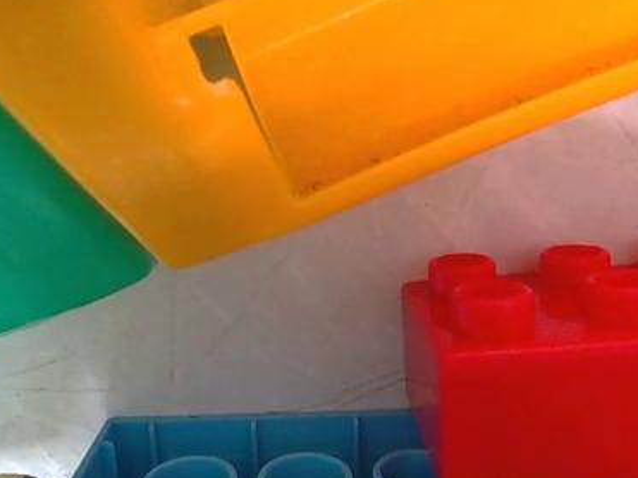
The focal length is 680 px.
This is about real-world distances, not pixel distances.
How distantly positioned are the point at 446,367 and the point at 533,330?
0.48 inches

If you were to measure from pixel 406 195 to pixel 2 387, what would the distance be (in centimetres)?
7.0

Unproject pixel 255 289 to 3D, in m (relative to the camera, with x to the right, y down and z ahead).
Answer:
(-0.010, 0.008, 0.103)

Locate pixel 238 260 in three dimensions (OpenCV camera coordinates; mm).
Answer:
(-12, 3, 102)

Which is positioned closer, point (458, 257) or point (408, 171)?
point (408, 171)

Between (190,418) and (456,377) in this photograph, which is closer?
(456,377)

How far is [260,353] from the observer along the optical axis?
0.105m

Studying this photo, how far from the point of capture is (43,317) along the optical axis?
7.2 cm

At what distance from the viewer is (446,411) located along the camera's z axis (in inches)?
2.92

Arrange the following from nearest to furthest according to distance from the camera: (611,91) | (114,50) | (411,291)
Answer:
1. (114,50)
2. (611,91)
3. (411,291)

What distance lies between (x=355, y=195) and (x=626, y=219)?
0.056 meters

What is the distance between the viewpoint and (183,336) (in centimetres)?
10.4

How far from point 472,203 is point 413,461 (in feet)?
0.125

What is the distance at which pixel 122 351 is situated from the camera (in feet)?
0.342

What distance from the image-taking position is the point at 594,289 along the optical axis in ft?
0.261

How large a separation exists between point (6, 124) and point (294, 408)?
0.235ft

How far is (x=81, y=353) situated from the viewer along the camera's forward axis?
10.4cm

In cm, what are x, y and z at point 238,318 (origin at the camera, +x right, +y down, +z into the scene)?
(-1.2, 1.2, 10.4)

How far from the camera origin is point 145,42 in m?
0.047

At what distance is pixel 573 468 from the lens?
2.98 inches

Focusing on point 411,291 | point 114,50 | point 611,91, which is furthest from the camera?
point 411,291

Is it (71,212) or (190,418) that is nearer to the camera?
(71,212)

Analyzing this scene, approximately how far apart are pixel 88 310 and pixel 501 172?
0.066m
